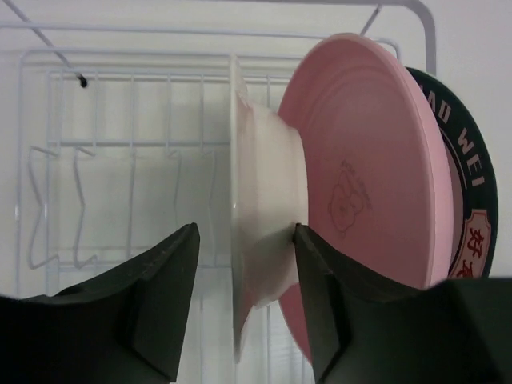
[request] In a horizontally flipped print of this photo, which half, left or right, should you tell a friend to check for the part of the rack near column 56, row 155?
[reply] right
[request] Which thirds line could the pink plate near column 381, row 200 reach without crossing the centre of the frame: right or left?
[reply] right
[request] Would nudging the camera leftward bring the pink plate near column 381, row 200 closer to the middle of the view?
[reply] no
[request] Say the rack near column 56, row 155 is blown rightward. Does it drift toward the middle or the edge of the image?
[reply] the middle
